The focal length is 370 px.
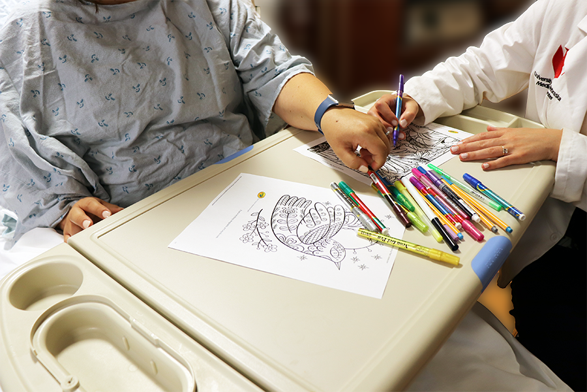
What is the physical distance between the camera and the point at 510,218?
54 cm

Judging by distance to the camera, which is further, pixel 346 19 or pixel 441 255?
pixel 346 19

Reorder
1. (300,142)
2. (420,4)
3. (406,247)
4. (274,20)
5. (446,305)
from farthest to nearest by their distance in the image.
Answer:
1. (274,20)
2. (420,4)
3. (300,142)
4. (406,247)
5. (446,305)

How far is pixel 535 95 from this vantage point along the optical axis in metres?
0.81

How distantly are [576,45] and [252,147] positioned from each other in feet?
2.13

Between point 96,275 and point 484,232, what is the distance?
543mm

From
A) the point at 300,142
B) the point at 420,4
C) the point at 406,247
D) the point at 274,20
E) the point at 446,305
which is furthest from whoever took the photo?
the point at 274,20

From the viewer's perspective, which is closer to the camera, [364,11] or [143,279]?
[143,279]

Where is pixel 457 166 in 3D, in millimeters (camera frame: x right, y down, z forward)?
(301, -53, 671)

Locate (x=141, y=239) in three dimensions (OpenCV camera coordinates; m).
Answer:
(-0.23, 0.07, 0.55)

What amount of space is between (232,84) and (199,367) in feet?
2.22

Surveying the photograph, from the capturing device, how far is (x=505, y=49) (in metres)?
0.83

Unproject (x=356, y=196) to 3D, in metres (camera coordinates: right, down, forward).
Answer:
(0.10, 0.00, 0.60)

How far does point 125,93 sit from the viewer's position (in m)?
0.73

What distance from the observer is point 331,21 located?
1.91m

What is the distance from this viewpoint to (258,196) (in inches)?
24.3

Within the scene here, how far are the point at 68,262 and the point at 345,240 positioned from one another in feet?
1.28

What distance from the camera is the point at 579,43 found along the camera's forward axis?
0.68 meters

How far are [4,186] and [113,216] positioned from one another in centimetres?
32

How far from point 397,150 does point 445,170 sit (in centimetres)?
11

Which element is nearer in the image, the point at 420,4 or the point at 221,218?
the point at 221,218

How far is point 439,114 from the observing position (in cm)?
82

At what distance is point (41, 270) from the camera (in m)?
0.51
